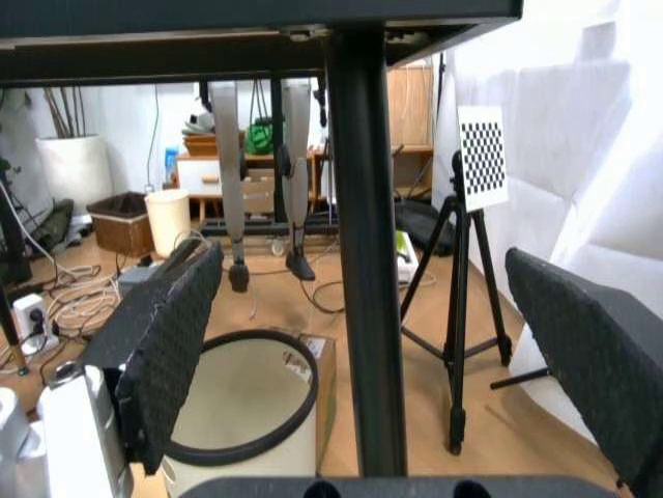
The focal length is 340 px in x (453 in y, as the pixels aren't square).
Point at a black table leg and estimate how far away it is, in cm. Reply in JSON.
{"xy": [355, 54], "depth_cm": 23.6}
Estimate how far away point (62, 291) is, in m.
1.666
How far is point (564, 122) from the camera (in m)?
1.010
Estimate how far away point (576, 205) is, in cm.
91.7
